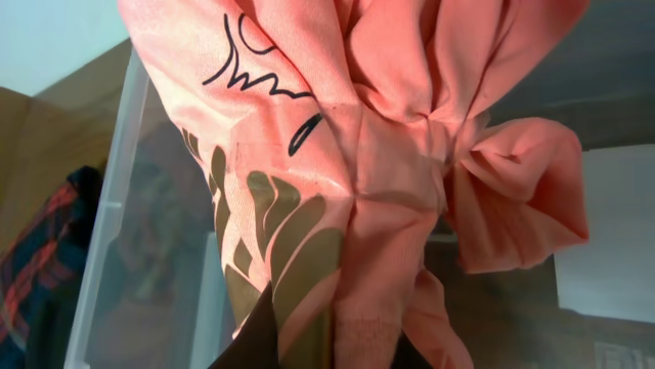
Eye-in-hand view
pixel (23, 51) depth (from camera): 0.493 metres
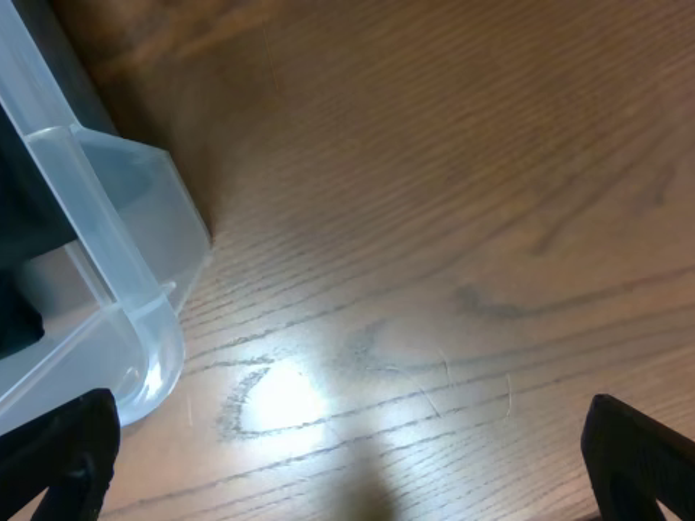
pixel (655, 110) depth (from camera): 0.262 metres
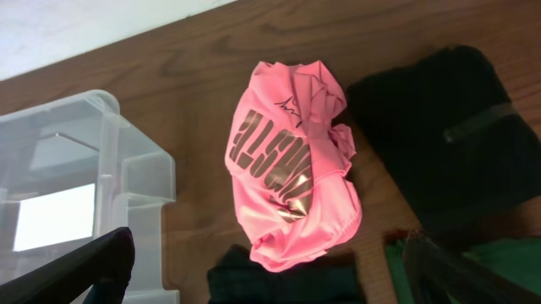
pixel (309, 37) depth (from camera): 0.383 metres
